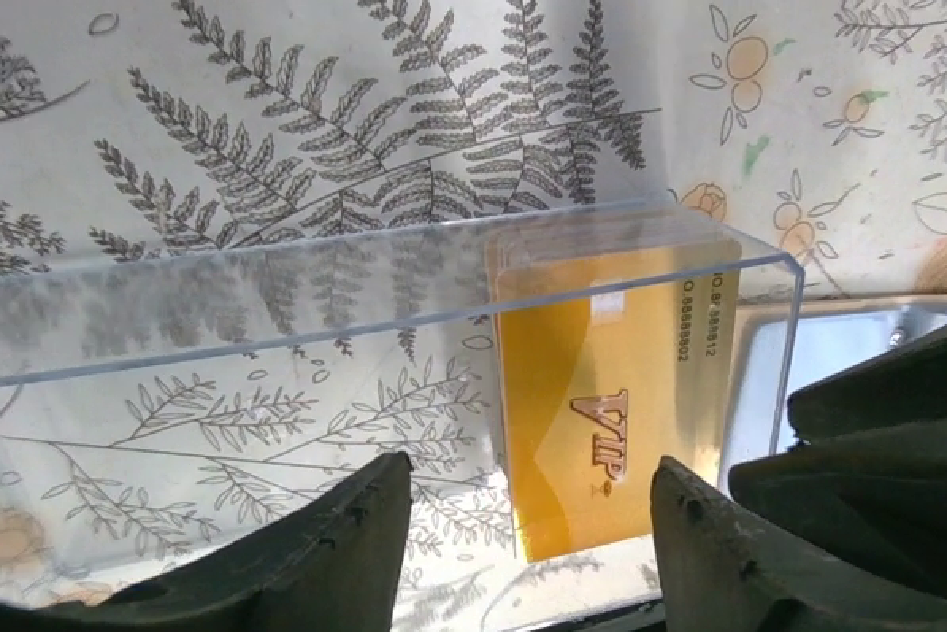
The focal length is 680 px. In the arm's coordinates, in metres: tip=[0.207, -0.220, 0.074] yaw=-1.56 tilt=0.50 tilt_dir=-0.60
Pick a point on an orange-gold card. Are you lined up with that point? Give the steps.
Orange-gold card: pixel (614, 358)
Going straight down, the gripper lands at: (501, 421)
Offset right in the picture ~ 0.029 m
Offset up in the picture ~ 0.014 m
Picture right, in the arm's axes = (cos(yaw), sin(yaw)) = (cos(-1.56), sin(-1.56)) = (0.011, -1.000)
Picture up, in the arm's axes = (-sin(yaw), cos(yaw)) = (1.000, 0.011)
Move = offset right * picture right + offset up * picture up = 0.029 * (0.011, -1.000) + 0.014 * (1.000, 0.011) = (0.014, -0.029) m
Target = tip + move = (0.207, -0.220) + (0.014, -0.029) = (0.221, -0.249) m
Distance to move = sqrt(0.014**2 + (-0.029)**2) = 0.032 m
Lined up (within 0.02 m)? 0.032 >= 0.02, so no
